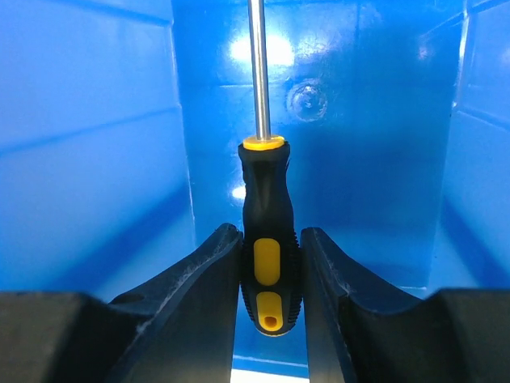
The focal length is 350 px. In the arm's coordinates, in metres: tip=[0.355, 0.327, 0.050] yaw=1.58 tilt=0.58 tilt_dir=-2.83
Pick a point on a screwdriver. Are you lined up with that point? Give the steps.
Screwdriver: at (269, 274)
Where the gripper would land: (270, 231)
Gap right in the picture ≈ 0.005 m
Gap up in the picture ≈ -0.005 m
Picture right, in the arm's axes = (cos(yaw), sin(yaw)) = (cos(1.58), sin(1.58)) = (-0.009, 1.000)
Picture up, in the arm's axes = (-sin(yaw), cos(yaw)) = (-1.000, -0.009)
Move = gap right × picture right + gap up × picture up = 0.005 × (-0.009, 1.000) + (-0.005) × (-1.000, -0.009) = (0.005, 0.005) m
New position = tip + move = (0.355, 0.327) + (0.005, 0.005) = (0.360, 0.332) m
Distance to move = √(0.005² + 0.005²) = 0.007 m
Lined up (within 0.02 m)? 0.007 < 0.02, so yes
